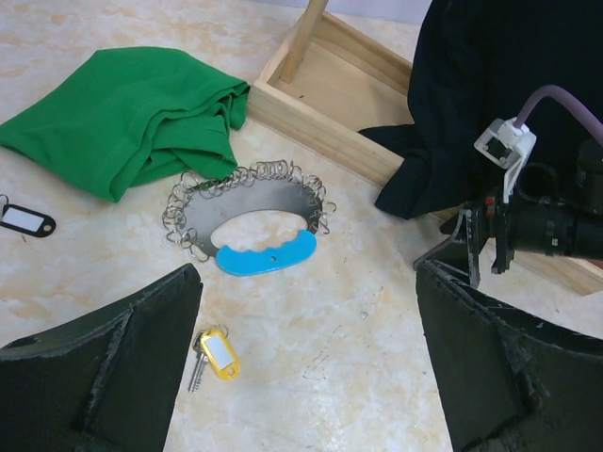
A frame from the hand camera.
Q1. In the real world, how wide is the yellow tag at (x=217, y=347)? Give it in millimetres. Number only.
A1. 23

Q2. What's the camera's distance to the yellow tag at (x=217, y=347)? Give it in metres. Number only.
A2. 0.330

